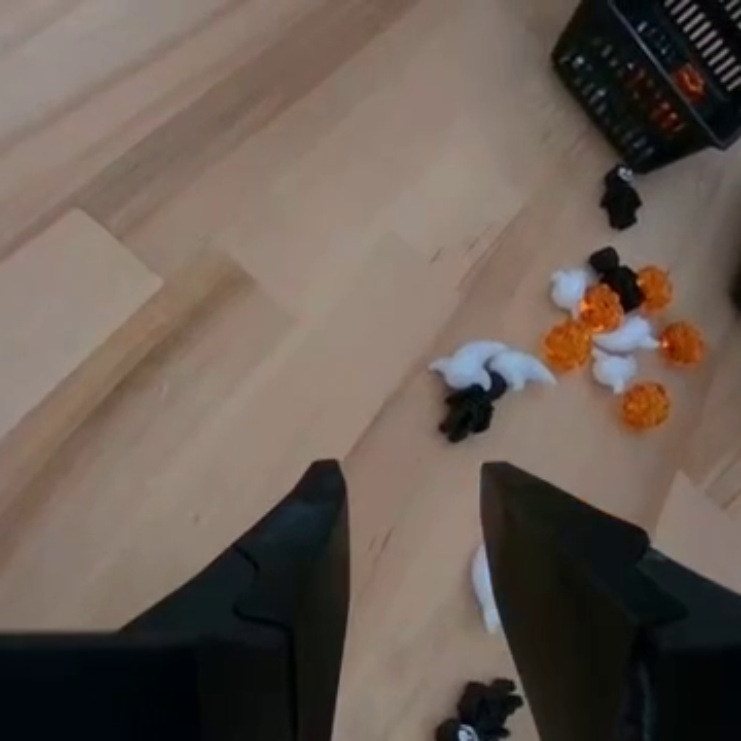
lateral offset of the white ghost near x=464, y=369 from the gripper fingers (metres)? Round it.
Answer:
right by 0.03 m
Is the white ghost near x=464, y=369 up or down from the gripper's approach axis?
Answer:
down
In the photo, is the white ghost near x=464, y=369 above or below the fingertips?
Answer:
above
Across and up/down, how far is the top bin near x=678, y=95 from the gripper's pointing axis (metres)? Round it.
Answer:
right by 0.15 m, up by 0.07 m
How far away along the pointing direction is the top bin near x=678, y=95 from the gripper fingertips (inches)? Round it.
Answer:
approx. 10 in
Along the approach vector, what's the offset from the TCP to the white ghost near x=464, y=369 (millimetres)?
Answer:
approx. 165 mm
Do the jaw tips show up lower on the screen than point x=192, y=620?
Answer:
no
